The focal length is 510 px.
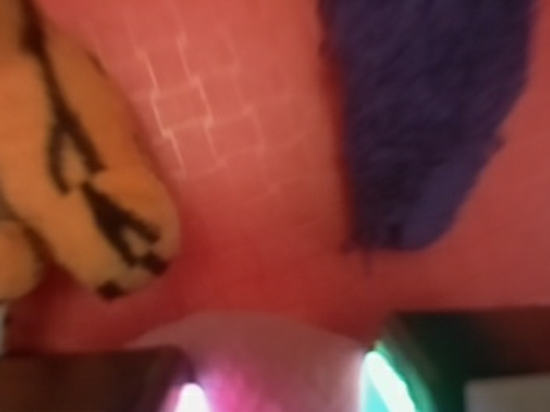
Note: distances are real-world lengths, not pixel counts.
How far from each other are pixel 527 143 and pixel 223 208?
68 millimetres

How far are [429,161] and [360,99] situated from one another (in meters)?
0.017

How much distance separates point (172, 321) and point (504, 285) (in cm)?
7.2

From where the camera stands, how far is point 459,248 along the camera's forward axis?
0.357ft

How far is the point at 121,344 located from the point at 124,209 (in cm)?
3.7

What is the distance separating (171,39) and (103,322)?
5.7 cm

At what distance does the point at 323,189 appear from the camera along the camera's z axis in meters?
0.104

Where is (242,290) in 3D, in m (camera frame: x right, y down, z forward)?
(-0.007, 0.017, 0.103)

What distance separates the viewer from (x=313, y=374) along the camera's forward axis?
94 millimetres

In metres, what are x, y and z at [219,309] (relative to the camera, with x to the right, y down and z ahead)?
(-0.011, 0.021, 0.103)

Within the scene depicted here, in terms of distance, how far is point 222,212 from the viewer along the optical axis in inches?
4.02

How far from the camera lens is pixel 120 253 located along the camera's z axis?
2.96 inches

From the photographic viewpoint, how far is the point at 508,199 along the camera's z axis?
4.33 inches

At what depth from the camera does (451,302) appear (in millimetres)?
109

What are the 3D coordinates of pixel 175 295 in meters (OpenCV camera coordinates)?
(-0.020, 0.018, 0.102)

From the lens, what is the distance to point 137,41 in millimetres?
99

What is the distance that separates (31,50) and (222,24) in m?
0.039

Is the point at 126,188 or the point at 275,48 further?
the point at 275,48

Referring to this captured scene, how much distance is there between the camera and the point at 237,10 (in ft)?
0.331

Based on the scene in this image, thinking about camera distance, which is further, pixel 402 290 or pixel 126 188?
pixel 402 290
